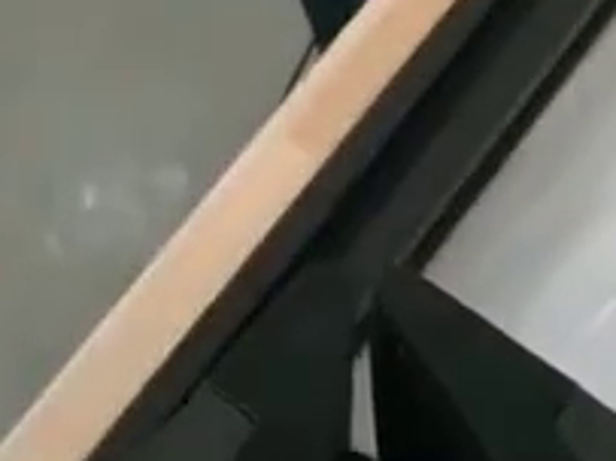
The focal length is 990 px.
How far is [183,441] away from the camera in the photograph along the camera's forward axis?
6.6 centimetres

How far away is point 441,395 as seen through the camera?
2.99 inches

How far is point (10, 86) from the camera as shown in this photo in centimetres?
126.4

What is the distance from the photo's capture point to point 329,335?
3.35 inches

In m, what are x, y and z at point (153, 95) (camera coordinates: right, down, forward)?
(-0.196, -0.171, 1.223)

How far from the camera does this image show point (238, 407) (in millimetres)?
71

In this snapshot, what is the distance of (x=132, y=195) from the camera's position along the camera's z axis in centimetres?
117.1

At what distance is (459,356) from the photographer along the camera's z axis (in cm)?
8.1

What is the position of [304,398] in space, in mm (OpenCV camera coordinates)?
(0, 12, 73)

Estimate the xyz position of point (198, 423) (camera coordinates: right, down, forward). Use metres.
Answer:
(-0.008, 0.013, 0.068)

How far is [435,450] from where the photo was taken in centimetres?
7.8

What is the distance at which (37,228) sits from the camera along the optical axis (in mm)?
1168
